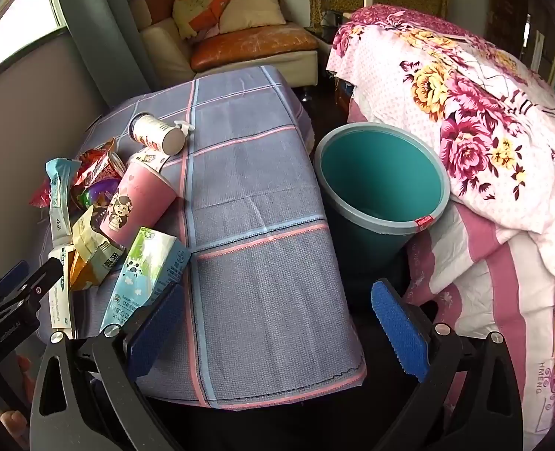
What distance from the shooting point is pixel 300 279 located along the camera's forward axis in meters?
0.200

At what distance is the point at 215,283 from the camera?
0.207m

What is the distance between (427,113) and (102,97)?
3.581ft

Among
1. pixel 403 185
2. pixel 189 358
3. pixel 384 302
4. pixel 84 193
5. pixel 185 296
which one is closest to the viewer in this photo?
pixel 384 302

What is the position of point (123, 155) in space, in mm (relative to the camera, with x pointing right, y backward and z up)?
(-284, -335, 126)

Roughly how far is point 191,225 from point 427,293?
417 millimetres

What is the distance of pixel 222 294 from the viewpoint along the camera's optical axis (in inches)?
7.91

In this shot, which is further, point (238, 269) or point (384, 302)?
point (238, 269)

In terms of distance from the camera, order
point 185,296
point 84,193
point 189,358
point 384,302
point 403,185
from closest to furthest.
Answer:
point 384,302, point 189,358, point 185,296, point 84,193, point 403,185

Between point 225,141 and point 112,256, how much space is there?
0.217 metres

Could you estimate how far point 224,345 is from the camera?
0.176 metres

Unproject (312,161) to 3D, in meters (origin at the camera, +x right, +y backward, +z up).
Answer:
(0.055, -0.349, 0.101)

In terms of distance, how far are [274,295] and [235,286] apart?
0.038 m

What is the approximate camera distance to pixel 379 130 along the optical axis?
0.381 meters

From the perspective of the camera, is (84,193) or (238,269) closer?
(238,269)

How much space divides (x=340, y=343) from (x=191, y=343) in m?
0.131

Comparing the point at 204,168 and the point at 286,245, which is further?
the point at 204,168

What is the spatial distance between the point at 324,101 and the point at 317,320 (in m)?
1.330

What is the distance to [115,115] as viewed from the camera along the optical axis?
17.75 inches

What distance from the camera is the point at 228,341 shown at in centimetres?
17.8

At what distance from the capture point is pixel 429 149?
13.00 inches

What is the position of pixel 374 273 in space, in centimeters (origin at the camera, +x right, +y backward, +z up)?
(23.1, -49.7, -11.6)

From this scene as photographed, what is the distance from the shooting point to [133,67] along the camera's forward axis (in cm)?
63.2
